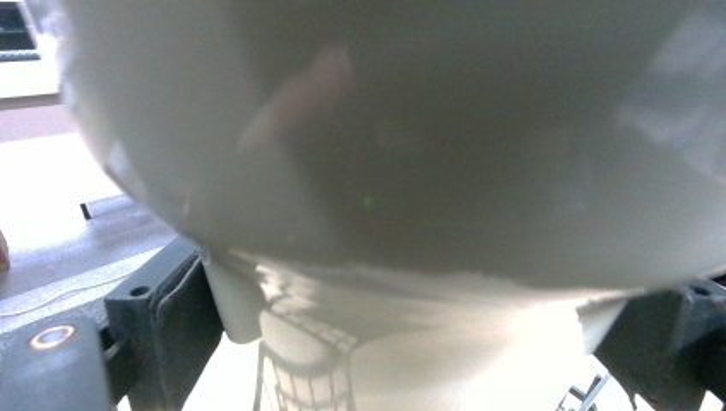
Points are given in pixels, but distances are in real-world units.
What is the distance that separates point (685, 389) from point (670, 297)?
0.02m

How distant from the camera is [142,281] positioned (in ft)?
0.22

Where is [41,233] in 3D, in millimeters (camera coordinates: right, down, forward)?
(-1523, 132, 1747)

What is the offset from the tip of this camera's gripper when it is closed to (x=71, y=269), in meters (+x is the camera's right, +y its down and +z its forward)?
(-1.217, 0.256, 1.409)

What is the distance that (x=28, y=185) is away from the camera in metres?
1.19

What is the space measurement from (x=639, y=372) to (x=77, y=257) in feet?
6.56

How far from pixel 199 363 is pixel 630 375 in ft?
0.29

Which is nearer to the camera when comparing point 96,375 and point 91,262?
point 96,375

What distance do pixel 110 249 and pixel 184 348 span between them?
193.2cm

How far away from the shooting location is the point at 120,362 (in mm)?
63

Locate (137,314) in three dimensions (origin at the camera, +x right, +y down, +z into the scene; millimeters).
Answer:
(-39, 19, 63)

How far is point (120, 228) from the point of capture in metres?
1.80

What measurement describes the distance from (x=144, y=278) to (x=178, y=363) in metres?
0.02

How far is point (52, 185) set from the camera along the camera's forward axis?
4.039ft

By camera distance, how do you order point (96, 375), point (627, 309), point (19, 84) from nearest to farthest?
point (96, 375), point (627, 309), point (19, 84)

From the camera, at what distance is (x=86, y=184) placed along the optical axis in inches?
51.07

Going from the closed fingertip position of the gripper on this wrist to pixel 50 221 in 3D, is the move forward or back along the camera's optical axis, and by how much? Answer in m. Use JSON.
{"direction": "forward", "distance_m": 1.724}

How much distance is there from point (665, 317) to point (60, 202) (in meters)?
1.62

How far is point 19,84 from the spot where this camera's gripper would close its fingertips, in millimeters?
1462

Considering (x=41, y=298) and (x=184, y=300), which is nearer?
(x=184, y=300)

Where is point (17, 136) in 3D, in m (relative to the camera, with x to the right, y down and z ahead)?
(-1.048, -0.212, 1.121)

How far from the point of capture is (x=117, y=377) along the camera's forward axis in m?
0.06

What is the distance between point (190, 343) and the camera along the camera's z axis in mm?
74

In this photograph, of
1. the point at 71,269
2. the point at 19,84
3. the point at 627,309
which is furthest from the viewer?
the point at 71,269

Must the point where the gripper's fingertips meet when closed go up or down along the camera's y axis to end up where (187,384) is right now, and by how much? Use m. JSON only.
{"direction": "down", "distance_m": 0.028}

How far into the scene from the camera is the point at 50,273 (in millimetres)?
1499

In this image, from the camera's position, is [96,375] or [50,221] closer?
[96,375]
